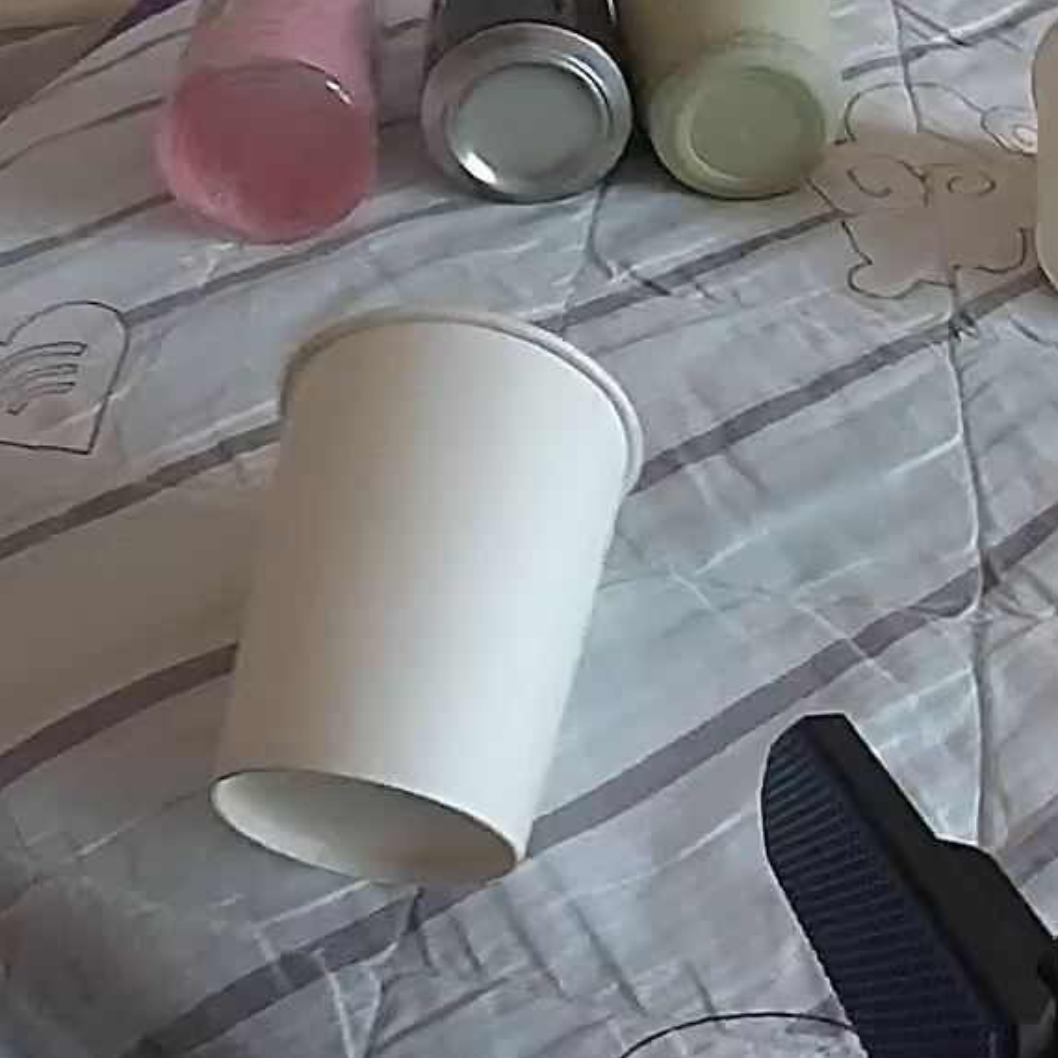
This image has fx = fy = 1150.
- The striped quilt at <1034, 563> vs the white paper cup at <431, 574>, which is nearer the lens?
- The white paper cup.
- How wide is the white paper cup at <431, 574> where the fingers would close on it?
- 5.7cm.
